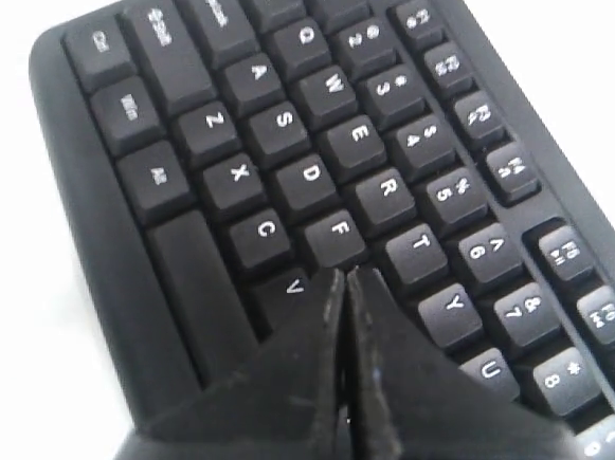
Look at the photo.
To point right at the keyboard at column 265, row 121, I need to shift 2.3 cm to the left and 3.7 cm up.
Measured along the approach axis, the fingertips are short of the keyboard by 5.5 cm.
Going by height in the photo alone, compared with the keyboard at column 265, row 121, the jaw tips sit lower.
